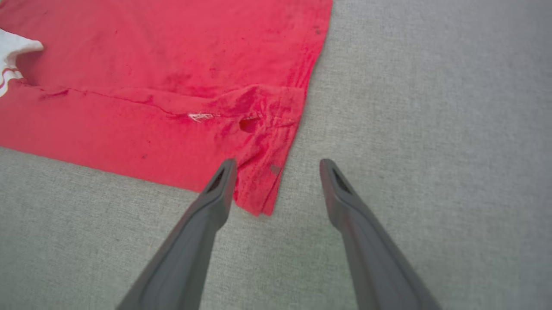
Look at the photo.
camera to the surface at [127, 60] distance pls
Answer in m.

0.208 m.

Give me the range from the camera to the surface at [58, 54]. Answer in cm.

22.1 cm.

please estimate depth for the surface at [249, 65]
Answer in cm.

19.4 cm.

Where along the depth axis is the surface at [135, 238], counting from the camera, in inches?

6.1 in.

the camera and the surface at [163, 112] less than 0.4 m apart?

Yes.

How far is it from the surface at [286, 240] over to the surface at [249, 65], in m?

0.153 m.

